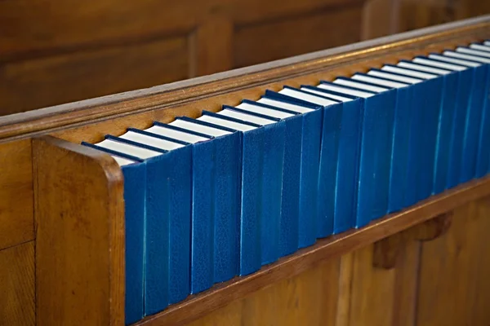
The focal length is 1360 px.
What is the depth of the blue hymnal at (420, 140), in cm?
199.8
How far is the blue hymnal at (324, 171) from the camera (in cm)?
183.2
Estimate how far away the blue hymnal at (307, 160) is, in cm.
180.3
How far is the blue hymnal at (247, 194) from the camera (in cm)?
171.5
